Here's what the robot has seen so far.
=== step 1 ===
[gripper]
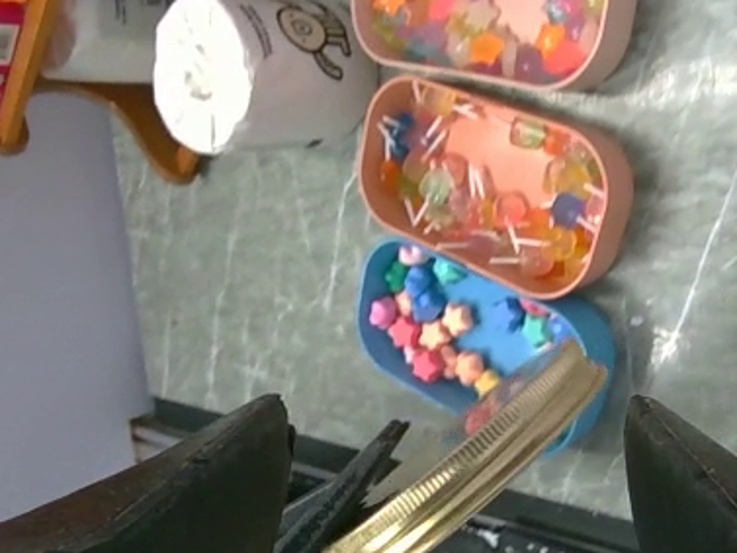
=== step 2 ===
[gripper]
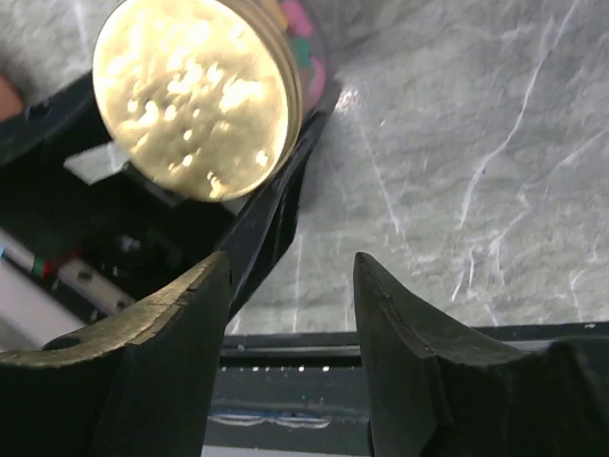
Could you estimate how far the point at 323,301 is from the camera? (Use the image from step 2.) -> 31.0 cm
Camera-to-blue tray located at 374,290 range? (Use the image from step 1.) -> 56.3 cm
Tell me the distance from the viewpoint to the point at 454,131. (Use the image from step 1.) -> 51.9 cm
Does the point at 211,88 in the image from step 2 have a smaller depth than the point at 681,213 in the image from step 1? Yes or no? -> Yes
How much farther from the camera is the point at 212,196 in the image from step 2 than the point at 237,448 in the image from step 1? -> 7.4 cm
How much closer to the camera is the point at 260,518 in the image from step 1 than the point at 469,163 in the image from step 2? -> 9.5 cm
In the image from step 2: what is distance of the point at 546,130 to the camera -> 20.6 cm
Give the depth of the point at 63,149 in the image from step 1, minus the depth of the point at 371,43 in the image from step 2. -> 64.5 cm
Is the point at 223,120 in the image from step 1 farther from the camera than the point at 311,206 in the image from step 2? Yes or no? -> Yes
